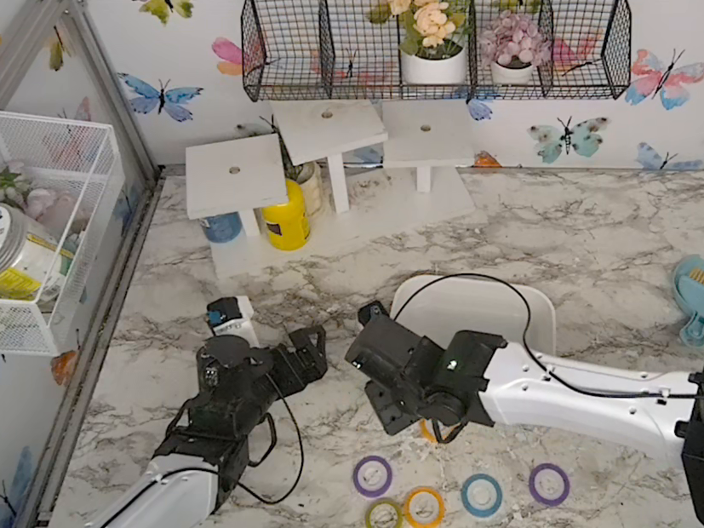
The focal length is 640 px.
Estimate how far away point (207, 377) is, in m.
0.66
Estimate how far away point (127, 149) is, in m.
1.19
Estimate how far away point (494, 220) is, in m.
1.16
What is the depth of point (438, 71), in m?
0.94
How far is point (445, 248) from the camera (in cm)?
112.5
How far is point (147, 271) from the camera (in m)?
1.09
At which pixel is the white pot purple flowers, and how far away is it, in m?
(512, 45), 0.887 m
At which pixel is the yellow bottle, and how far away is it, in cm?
(287, 227), 103.9 cm
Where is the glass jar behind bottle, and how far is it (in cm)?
(315, 175), 111.1 cm
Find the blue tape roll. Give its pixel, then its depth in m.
(481, 495), 0.857 m
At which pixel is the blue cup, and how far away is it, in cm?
(226, 227), 107.8 cm
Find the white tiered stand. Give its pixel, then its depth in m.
(246, 176), 1.015 m
